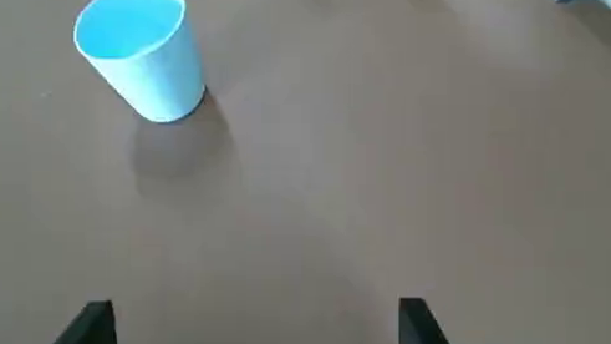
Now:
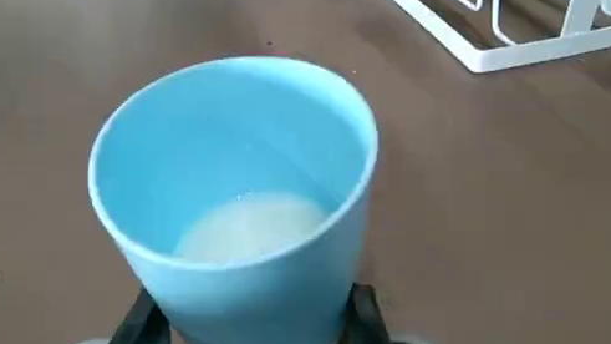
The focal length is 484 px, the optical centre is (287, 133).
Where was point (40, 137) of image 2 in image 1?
[34, 23]
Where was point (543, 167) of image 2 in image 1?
[309, 7]
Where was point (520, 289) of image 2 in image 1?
[279, 67]
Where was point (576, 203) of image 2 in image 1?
[318, 24]
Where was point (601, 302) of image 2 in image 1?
[311, 67]
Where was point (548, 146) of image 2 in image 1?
out of view
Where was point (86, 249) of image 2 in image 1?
[78, 78]
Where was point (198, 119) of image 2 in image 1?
[113, 7]
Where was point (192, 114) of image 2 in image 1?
[110, 6]
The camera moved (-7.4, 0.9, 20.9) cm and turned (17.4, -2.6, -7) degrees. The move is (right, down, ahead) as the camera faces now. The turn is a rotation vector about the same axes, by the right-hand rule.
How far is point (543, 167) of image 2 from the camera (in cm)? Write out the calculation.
Same point in image 1: (309, 7)
Lens distortion: small
Corrected for the turn = (309, 7) rotated by (-17.4, 2.6, 7) degrees = (336, 161)
Parallax in x = 336 - 543 = -207 px
Pixels from centre = 336 - 287 = 49 px
Depth = (focal length * move right - pixels from centre * move ahead) / parallax = (484 * (-7.4) - 49 * 20.9) / (-207) = (-3581.6 - 1024.1) / (-207) = -4605.7 / (-207) = 22.2 cm
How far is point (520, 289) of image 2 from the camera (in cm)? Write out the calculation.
Same point in image 1: (279, 67)
Lens distortion: small
Corrected for the turn = (279, 67) rotated by (-17.4, 2.6, 7) degrees = (300, 216)
Parallax in x = 300 - 520 = -220 px
Pixels from centre = 300 - 287 = 13 px
Depth = (focal length * move right - pixels from centre * move ahead) / parallax = (484 * (-7.4) - 13 * 20.9) / (-220) = (-3581.6 - 271.7) / (-220) = -3853.3 / (-220) = 17.5 cm
